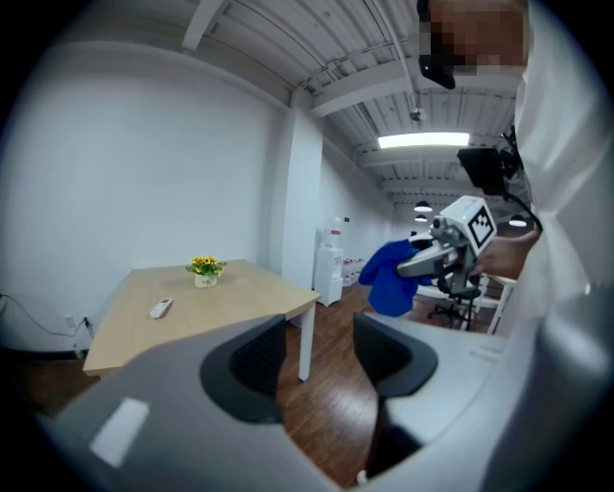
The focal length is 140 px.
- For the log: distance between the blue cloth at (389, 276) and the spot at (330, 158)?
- 2381mm
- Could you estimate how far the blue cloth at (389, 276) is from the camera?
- 210mm
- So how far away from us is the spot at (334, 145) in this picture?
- 1962mm
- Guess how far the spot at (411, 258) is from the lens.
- 190mm
